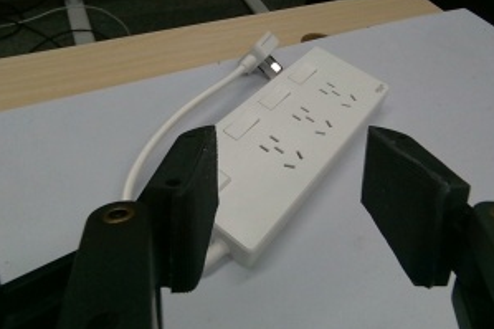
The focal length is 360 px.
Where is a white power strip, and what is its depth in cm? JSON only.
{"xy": [283, 134], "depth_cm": 27.5}
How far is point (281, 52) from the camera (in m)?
0.379
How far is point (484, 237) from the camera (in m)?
0.067
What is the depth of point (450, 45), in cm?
44.3
